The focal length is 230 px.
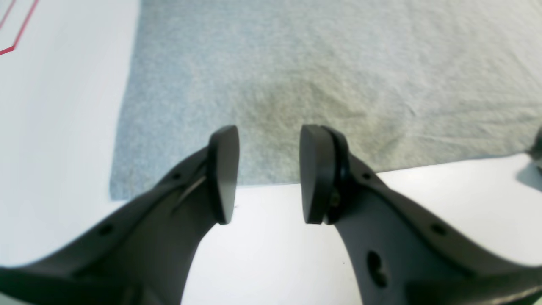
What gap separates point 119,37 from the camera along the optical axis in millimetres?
300

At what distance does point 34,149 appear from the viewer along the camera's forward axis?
25.6cm

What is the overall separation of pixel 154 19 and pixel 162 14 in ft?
0.041

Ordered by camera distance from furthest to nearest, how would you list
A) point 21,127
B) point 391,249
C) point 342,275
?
point 21,127 > point 342,275 > point 391,249

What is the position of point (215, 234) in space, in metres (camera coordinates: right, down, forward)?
(-0.056, 0.074, 0.214)

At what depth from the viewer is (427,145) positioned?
0.763 feet

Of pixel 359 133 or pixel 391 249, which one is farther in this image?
pixel 359 133

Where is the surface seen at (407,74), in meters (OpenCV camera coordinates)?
(0.150, -0.092, 0.262)

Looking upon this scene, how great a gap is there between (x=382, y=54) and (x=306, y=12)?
0.365 feet

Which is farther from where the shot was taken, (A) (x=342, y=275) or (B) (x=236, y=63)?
(B) (x=236, y=63)

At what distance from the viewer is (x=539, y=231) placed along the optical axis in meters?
0.201

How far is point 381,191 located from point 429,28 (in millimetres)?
313

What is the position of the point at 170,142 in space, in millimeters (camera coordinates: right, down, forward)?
(-113, -13, 246)

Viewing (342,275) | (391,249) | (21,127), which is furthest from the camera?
(21,127)

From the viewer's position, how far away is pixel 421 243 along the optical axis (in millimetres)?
55

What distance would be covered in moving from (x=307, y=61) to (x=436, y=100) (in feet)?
0.489

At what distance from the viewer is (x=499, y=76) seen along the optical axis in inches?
10.13

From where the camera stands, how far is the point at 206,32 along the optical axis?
29.3 cm

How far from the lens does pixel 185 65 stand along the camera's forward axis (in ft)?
0.908

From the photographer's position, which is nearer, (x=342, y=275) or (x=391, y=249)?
(x=391, y=249)

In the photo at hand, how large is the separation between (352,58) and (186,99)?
0.652ft

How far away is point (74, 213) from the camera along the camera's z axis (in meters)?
0.230

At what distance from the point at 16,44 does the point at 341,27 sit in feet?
1.446
